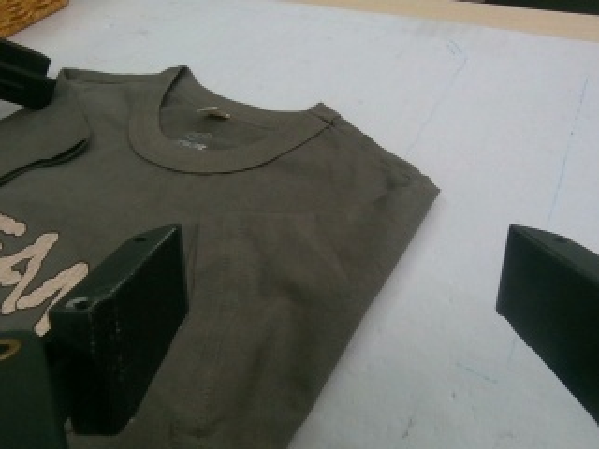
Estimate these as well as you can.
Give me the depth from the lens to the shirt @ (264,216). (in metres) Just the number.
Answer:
0.197
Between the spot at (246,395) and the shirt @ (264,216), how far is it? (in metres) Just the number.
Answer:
0.084
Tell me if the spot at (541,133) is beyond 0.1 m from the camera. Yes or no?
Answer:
yes
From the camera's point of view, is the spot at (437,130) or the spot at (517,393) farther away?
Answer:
spot at (437,130)
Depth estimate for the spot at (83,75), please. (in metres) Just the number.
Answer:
0.313
